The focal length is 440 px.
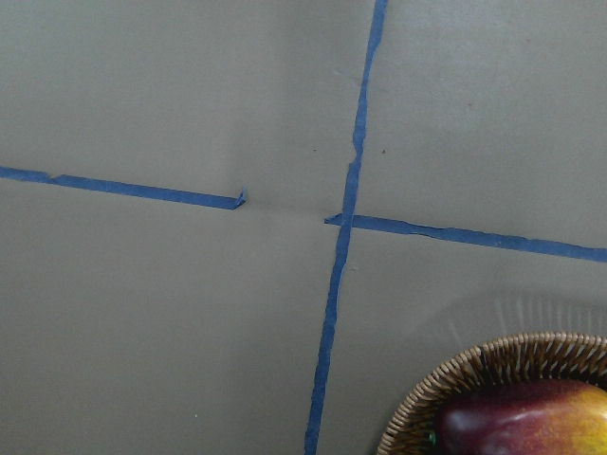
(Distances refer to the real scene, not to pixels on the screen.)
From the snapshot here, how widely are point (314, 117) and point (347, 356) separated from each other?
192mm

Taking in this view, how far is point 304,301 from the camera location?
34.7 cm

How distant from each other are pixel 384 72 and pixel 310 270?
16.9cm

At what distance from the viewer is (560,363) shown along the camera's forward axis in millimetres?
289

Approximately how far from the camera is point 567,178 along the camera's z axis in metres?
0.32

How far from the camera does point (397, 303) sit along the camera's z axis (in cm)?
33.5

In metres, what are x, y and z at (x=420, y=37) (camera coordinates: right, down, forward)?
(0.092, -0.150, 0.348)

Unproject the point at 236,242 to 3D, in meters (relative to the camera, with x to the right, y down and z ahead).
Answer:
(-0.056, 0.013, 0.359)

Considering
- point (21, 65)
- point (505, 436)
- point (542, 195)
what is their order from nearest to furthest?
1. point (505, 436)
2. point (542, 195)
3. point (21, 65)

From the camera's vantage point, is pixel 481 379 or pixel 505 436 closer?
pixel 505 436

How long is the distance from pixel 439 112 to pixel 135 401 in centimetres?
34.0

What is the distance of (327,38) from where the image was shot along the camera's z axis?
361 millimetres

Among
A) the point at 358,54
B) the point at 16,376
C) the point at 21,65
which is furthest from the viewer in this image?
the point at 21,65

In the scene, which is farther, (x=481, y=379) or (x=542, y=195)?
(x=542, y=195)

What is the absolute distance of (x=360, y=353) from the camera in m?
0.34

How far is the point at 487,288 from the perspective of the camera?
12.82 inches

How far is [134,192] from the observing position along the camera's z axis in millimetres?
378

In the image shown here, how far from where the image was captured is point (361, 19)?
14.08 inches

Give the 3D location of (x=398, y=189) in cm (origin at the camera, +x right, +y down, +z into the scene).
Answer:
(7.3, -2.9, 34.2)

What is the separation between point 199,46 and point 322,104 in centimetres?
12.2

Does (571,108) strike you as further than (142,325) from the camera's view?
No

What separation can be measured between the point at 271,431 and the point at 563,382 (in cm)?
21.1

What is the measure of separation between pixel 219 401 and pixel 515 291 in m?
0.24
